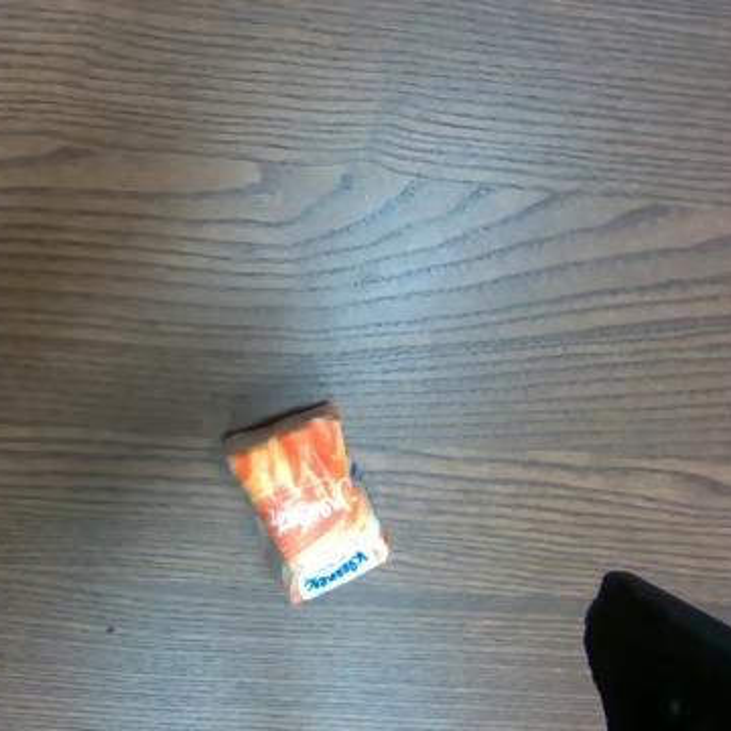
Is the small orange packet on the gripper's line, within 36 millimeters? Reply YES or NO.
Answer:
NO
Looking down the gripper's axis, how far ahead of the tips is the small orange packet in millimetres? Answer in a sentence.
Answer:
The remaining forward travel before the fingers are even with the small orange packet is 160 millimeters.
